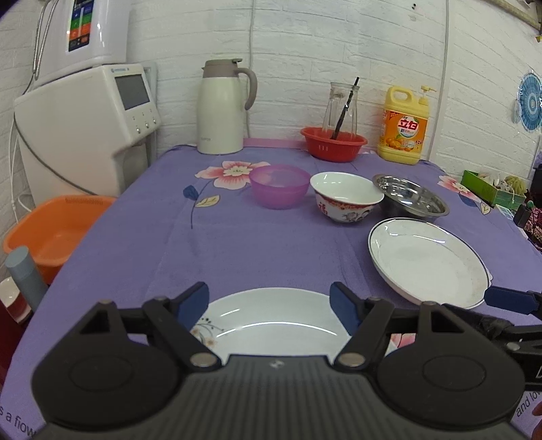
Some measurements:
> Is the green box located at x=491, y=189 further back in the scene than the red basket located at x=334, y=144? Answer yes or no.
yes
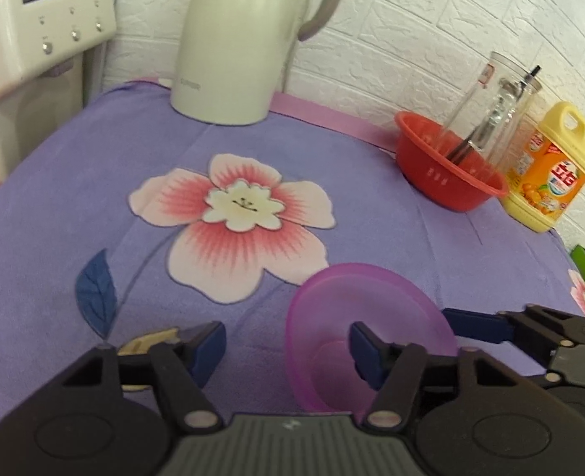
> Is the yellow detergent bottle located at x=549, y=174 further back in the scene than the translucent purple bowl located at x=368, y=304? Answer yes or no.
yes
